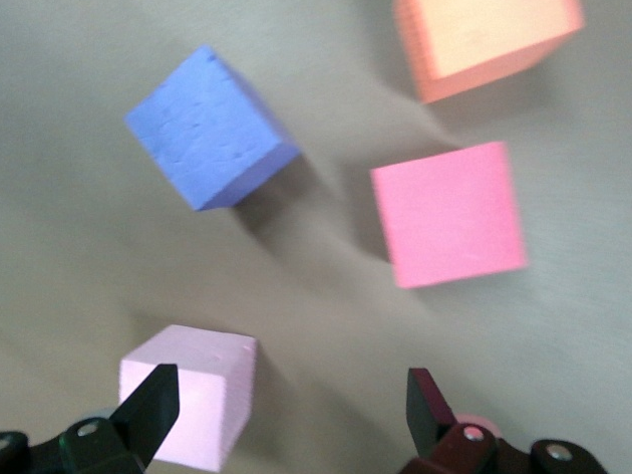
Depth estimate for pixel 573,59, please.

22.1 centimetres

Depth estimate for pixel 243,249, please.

26.3 centimetres

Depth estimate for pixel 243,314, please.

26.9 centimetres

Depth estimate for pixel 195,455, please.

22.1 centimetres

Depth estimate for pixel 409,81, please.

23.5 centimetres

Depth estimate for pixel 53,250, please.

28.5 centimetres

